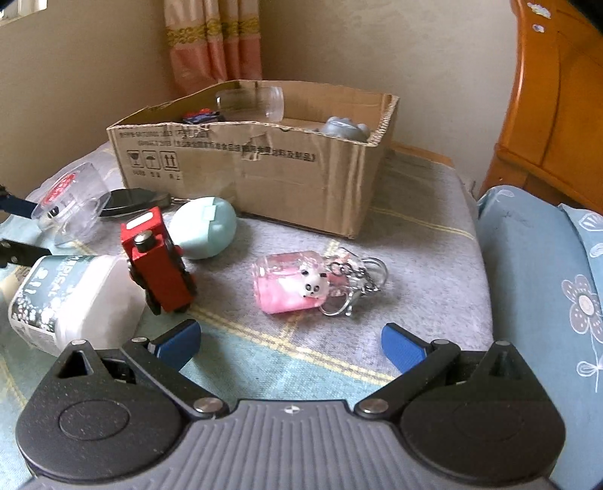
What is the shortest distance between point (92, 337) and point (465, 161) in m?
0.960

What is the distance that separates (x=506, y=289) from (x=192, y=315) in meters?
0.424

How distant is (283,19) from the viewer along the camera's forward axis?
2.210 feet

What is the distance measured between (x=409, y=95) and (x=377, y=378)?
0.842 m

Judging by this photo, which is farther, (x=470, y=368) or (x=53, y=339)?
(x=53, y=339)

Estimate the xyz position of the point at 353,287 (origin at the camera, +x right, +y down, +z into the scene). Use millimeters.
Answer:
(37, 16, 162)

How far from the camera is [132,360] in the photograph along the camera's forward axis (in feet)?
0.240

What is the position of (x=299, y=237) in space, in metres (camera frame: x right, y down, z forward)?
(0.008, -0.017, 0.215)

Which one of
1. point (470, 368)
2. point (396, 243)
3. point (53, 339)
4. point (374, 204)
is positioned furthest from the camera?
point (374, 204)

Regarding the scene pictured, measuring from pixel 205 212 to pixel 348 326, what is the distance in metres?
0.127

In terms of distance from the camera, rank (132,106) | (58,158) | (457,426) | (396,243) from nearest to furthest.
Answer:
(457,426) → (396,243) → (58,158) → (132,106)

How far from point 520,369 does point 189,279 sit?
0.534 ft

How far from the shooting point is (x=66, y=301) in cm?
11.2

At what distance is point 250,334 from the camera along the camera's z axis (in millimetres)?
155

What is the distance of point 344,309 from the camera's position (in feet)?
0.525

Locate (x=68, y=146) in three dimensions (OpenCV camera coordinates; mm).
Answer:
(-523, -268, 477)

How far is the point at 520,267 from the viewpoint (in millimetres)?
342

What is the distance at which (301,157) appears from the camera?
17.6 centimetres

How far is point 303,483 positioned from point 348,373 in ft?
0.360

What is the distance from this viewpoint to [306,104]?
1.232ft

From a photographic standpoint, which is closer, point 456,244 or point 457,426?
point 457,426

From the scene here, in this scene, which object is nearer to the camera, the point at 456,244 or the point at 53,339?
the point at 53,339

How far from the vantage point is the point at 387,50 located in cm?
62.2
